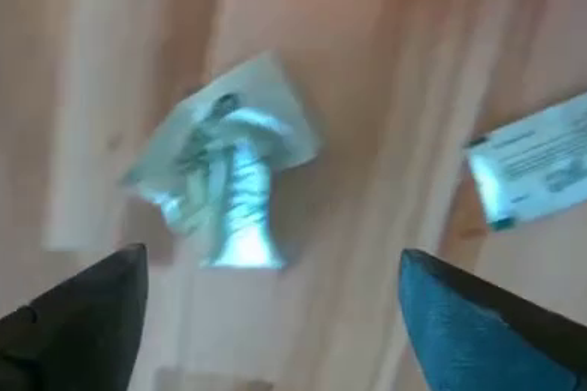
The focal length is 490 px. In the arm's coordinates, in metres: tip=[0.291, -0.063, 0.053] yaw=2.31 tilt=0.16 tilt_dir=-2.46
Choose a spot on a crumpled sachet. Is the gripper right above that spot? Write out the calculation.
Crumpled sachet: at (222, 172)
Spot straight below the gripper: (266, 216)
Gap right in the picture ≈ -0.014 m
Gap up in the picture ≈ 0.016 m
Picture right, in the arm's axes = (cos(yaw), sin(yaw)) = (cos(2.31), sin(2.31)) = (-0.674, 0.739)
Picture up, in the arm's axes = (-sin(yaw), cos(yaw)) = (-0.739, -0.674)
Move = gap right · picture right + gap up · picture up = -0.014 · (-0.674, 0.739) + 0.016 · (-0.739, -0.674) = (-0.002, -0.021) m
Goal = tip + move = (0.291, -0.063) + (-0.002, -0.021) = (0.289, -0.084) m
Length of the move = √((-0.002)² + (-0.021)²) = 0.021 m
Lined up (within 0.02 m)? 0.021 ≥ 0.02, so no
